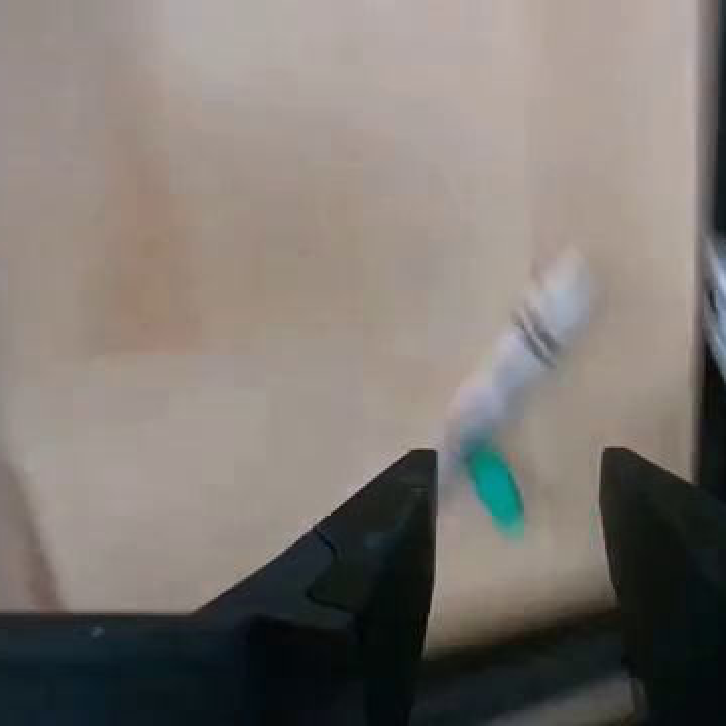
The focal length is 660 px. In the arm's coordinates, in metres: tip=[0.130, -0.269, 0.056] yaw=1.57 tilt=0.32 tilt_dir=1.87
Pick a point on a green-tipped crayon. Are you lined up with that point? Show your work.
Green-tipped crayon: pixel (509, 384)
Going straight down, the gripper lands at: (424, 379)
Error right in the picture ≈ 0.024 m
Error up in the picture ≈ -0.003 m
Picture right, in the arm's axes = (cos(yaw), sin(yaw)) = (cos(1.57), sin(1.57)) = (0.001, 1.000)
Picture up, in the arm's axes = (-sin(yaw), cos(yaw)) = (-1.000, 0.001)
Move = error right × picture right + error up × picture up = 0.024 × (0.001, 1.000) + (-0.003) × (-1.000, 0.001) = (0.003, 0.024) m
Goal = tip + move = (0.130, -0.269) + (0.003, 0.024) = (0.133, -0.245) m
Length of the move = √(0.003² + 0.024²) = 0.024 m
Lined up (within 0.02 m)? 0.024 ≥ 0.02, so no
